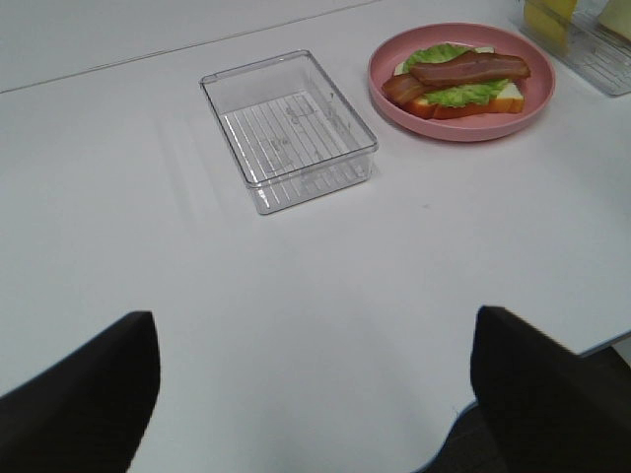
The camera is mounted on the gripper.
Prompt: Where does the plate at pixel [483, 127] sit laterally compared with the fingertips?
Response: 179 millimetres to the right.

Prompt: How much approach distance remains between the fingertips and the plate?
Response: About 396 millimetres.

